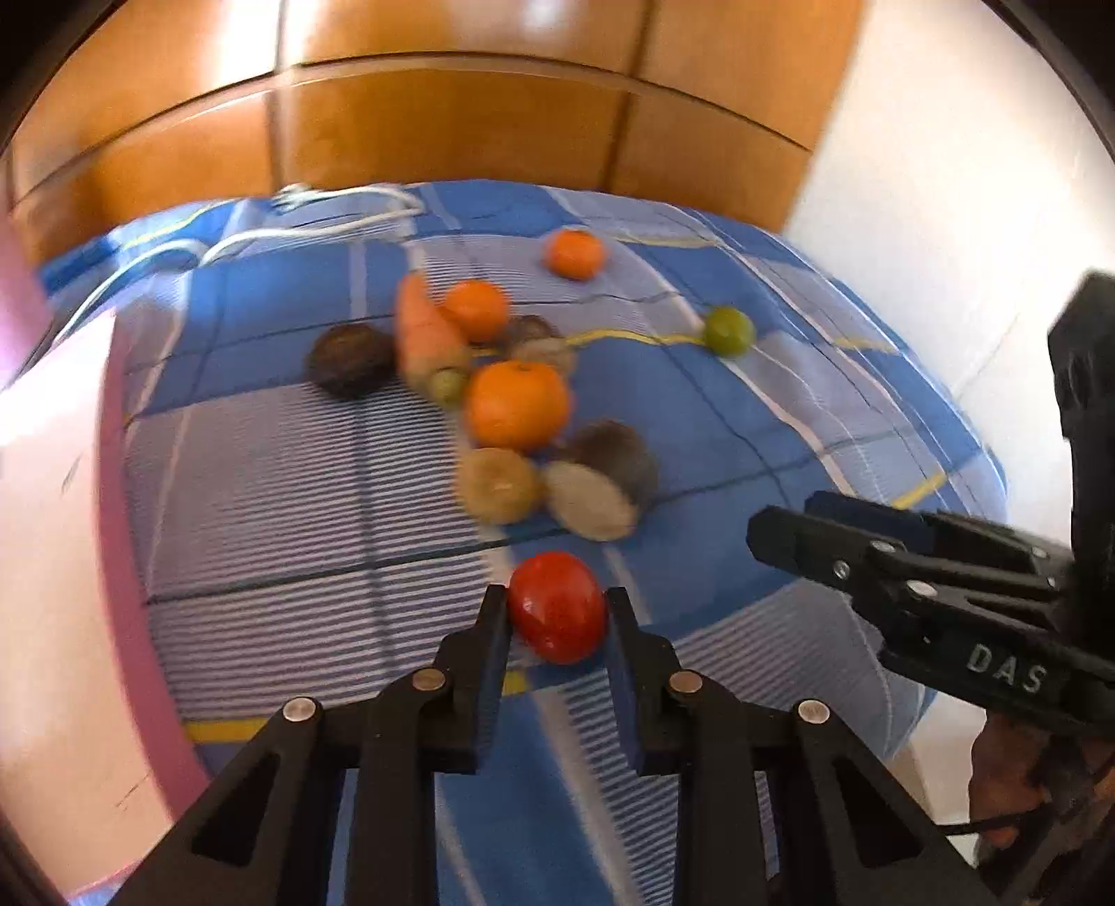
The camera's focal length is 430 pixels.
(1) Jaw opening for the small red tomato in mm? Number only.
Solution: 25
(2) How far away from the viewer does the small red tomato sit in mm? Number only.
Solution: 109
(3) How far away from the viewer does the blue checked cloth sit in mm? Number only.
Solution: 126
